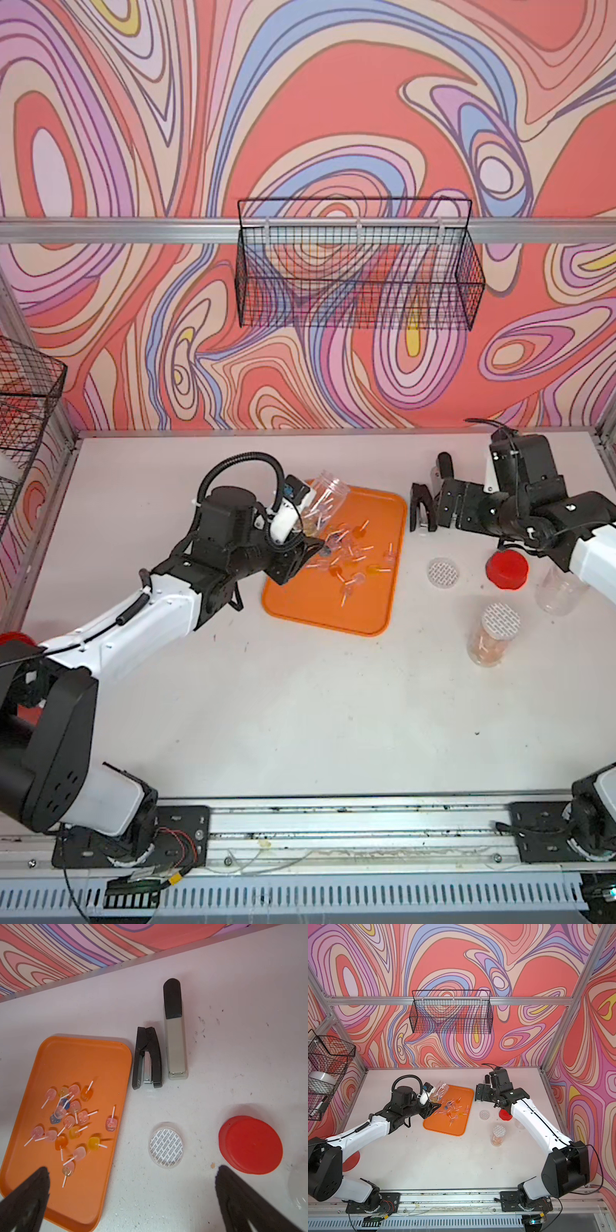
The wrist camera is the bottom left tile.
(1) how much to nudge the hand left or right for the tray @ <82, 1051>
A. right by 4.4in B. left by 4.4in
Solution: B
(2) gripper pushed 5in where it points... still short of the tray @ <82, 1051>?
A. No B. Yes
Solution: B
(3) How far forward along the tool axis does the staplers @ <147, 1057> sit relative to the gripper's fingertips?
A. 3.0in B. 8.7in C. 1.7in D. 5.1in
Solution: B
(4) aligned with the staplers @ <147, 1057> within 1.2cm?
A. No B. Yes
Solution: A
